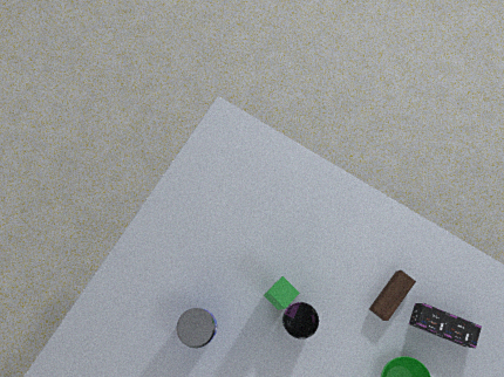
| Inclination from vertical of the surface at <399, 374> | 90 degrees |
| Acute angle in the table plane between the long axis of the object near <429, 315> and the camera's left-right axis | 22 degrees |
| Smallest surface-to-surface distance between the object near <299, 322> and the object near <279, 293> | 0.3 inches |
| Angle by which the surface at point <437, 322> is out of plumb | 90 degrees |
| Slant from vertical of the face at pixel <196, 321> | 90 degrees |
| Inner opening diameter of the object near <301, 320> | 2.7 inches |
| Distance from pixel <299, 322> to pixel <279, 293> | 7.2 inches |
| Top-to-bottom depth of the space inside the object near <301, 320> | 2.6 inches |
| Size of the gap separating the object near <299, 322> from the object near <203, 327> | 5.2 inches |
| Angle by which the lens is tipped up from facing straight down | 13 degrees |
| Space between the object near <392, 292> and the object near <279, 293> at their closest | 6.5 inches |
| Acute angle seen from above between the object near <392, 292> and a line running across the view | 51 degrees |
